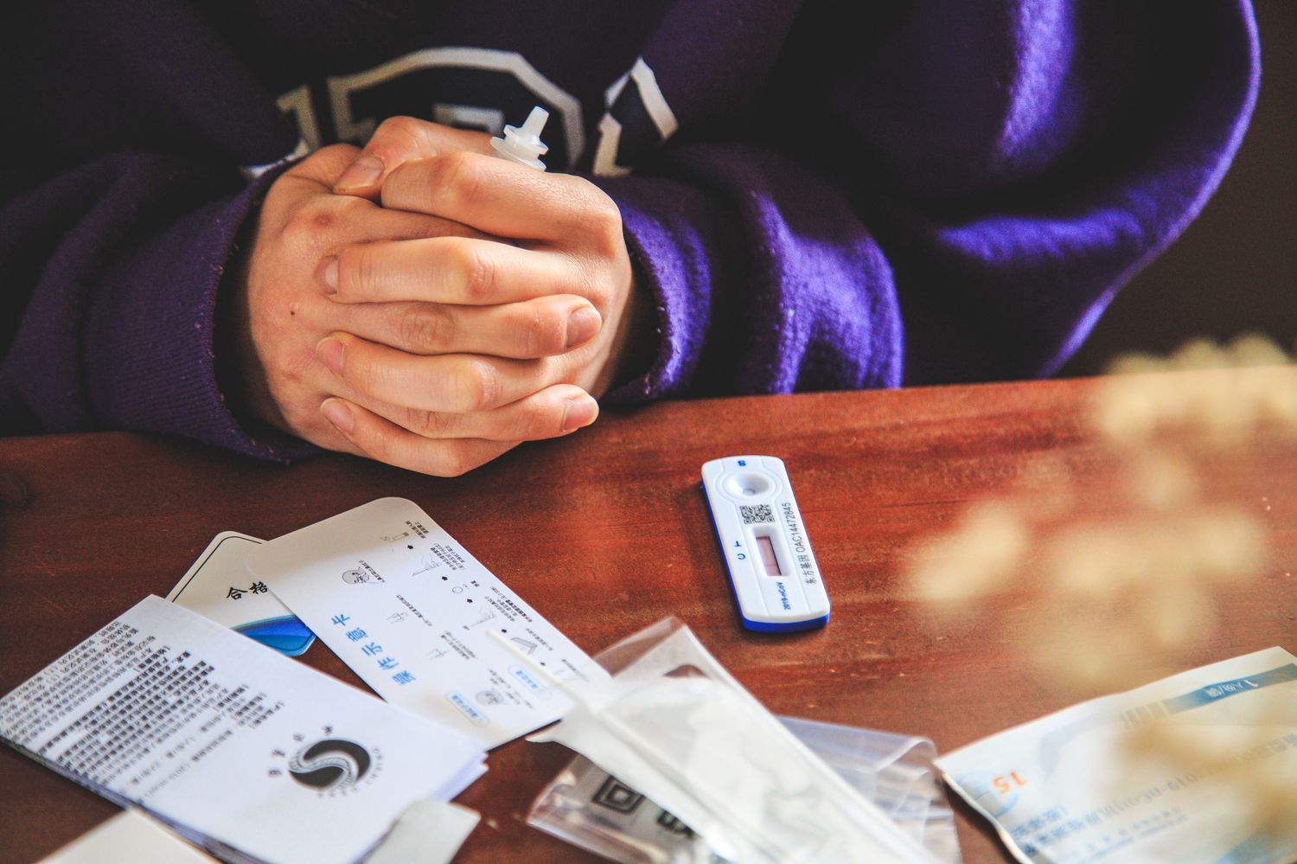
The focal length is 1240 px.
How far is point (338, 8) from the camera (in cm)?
53.9
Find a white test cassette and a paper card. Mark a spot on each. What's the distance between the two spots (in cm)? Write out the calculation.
White test cassette: at (764, 544), depth ≈ 42.6 cm
Paper card: at (422, 620), depth ≈ 38.9 cm
Gap in the image plane ≈ 11.3 cm
Depth gap = 42.6 - 38.9 = 3.7 cm
Straight-line distance = √(gap in the image plane² + depth gap²) = √(11.3² + 3.7²) = 11.9 cm
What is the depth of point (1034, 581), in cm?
42.2
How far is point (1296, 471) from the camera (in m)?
0.484
